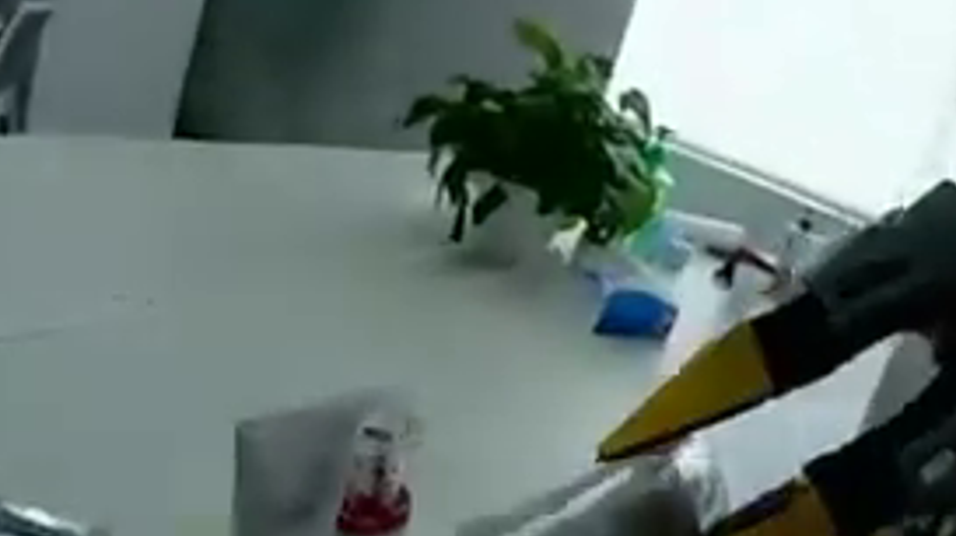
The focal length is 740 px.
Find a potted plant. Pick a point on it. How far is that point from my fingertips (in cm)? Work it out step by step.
Where the fingertips would meet: pixel (511, 521), depth ≈ 12.4 cm
Potted plant: pixel (537, 155), depth ≈ 107.5 cm
Ahead = object depth - fingertip depth = 107.5 - 12.4 = 95.1 cm
Right of the fingertips ≈ 1.9 cm
Down from the fingertips ≈ -16.6 cm
Total distance = sqrt(ahead^2 + right^2 + down^2) = sqrt(95.1^2 + 1.9^2 + (-16.6)^2) = 96.6 cm
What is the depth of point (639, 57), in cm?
266.0
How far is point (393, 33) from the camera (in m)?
3.136
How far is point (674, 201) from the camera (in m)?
2.567
